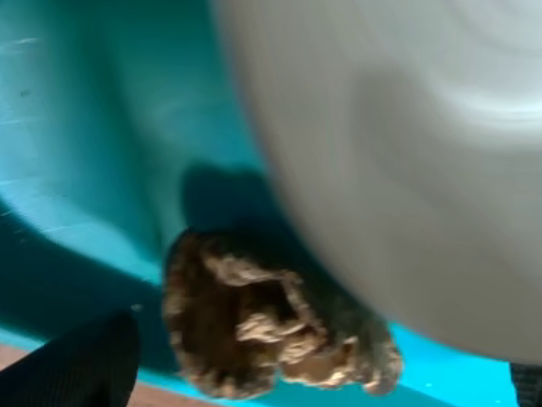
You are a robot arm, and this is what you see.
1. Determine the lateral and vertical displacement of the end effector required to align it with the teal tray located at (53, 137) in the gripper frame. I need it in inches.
left: 1.9 / up: 1.5
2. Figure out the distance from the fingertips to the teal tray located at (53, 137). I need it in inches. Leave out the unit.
2.5
